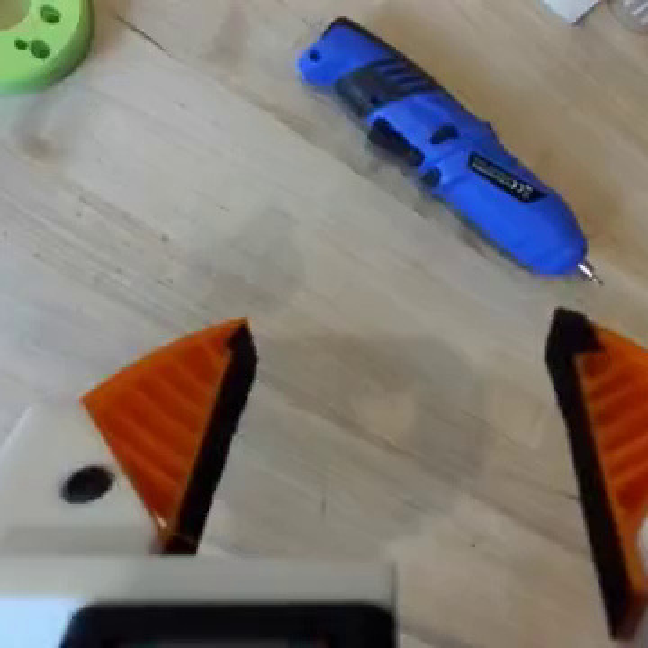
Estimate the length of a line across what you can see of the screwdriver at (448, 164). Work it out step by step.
True span ≈ 5.3 cm
Edge pixels: (428, 188), (485, 120)
Apparent span = √((485 − 428)² + (188 − 120)²) = 89 px
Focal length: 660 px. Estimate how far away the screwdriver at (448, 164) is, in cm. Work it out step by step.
Depth = focal length × true span / apparent span = 660 × 5.3 / 89 = 39.3 cm
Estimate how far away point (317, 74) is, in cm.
38.1
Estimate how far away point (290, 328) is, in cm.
38.9
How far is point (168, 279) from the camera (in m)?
0.371
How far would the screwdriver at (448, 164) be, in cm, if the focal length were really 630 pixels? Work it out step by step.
Depth = focal length × true span / apparent span = 630 × 5.3 / 89 = 37.5 cm
